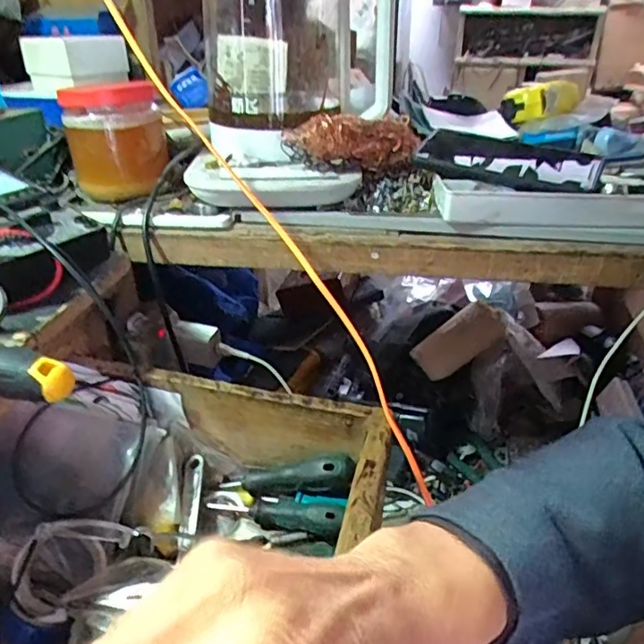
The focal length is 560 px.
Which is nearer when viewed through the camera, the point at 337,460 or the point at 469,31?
the point at 337,460

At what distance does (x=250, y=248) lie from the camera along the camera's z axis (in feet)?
1.669

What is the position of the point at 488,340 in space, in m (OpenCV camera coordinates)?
(0.228, 0.025, 0.771)

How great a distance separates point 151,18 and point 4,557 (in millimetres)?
871

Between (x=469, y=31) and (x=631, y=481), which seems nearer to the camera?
(x=631, y=481)

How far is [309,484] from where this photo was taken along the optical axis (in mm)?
455

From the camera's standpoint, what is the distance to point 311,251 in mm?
501

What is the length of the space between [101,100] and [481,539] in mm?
490

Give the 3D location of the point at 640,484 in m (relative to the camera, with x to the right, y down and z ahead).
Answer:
(0.164, 0.084, 0.290)

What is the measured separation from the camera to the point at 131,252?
531 mm

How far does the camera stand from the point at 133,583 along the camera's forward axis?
0.392 meters

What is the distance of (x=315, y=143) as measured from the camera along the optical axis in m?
0.506

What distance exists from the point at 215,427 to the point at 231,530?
0.086 meters

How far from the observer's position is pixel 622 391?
28.48 inches

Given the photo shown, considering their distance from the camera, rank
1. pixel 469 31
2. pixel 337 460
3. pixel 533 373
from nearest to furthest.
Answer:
pixel 337 460 < pixel 533 373 < pixel 469 31

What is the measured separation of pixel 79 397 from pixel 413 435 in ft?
1.350

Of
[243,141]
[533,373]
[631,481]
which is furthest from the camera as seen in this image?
[533,373]

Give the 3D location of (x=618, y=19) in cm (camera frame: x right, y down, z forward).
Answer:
(117.4, -119.8, 223.0)

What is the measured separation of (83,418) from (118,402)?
0.101ft

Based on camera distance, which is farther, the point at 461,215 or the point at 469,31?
the point at 469,31

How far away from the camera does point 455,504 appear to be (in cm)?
26.9

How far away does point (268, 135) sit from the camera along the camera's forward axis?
0.535m
